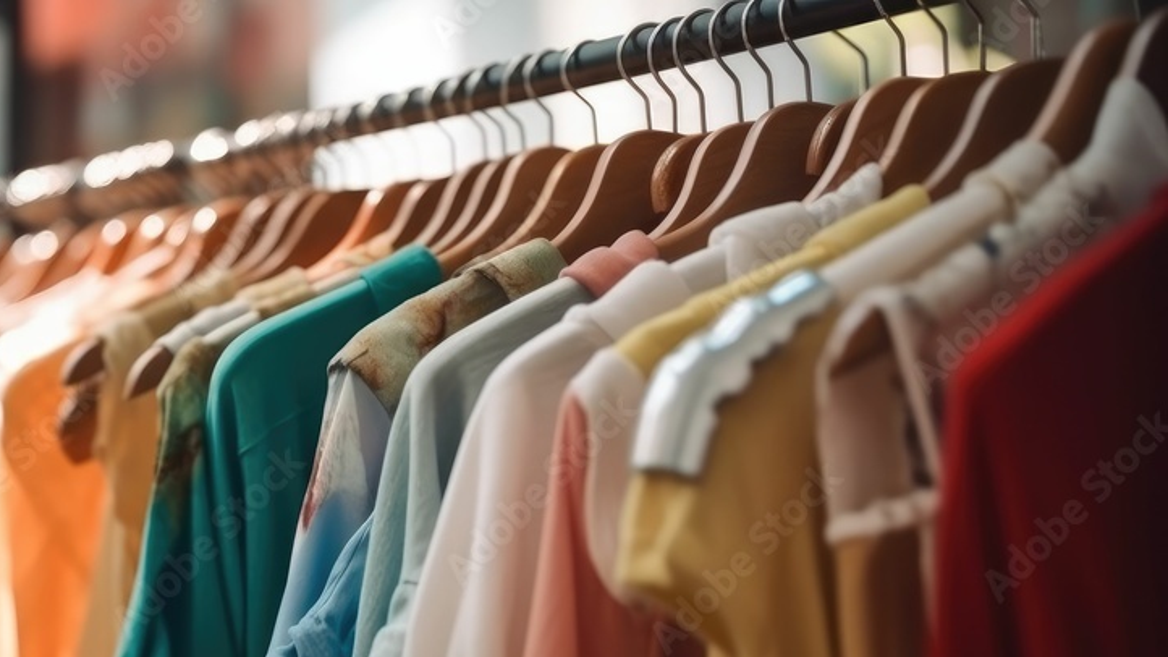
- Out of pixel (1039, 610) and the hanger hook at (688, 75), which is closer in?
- That's pixel (1039, 610).
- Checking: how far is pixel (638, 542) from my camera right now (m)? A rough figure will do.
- 1.5 meters.
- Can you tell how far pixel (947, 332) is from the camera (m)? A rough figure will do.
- Around 1.6 meters.
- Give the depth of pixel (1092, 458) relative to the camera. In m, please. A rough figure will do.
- Approximately 1.5 meters.
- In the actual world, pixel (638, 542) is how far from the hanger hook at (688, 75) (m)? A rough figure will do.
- That's roughly 0.7 meters.
